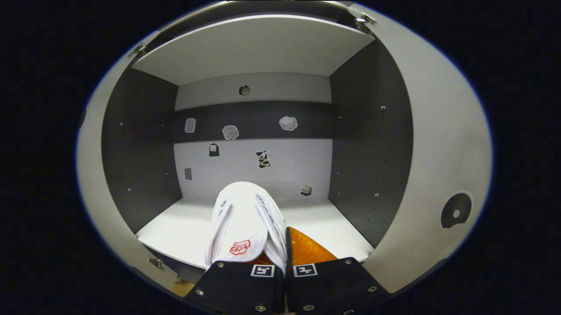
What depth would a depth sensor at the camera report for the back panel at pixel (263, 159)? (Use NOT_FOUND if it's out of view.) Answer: That's 40.9cm.
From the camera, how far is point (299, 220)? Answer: Depth: 32.8cm.
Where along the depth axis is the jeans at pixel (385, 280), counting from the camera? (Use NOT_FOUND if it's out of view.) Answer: NOT_FOUND
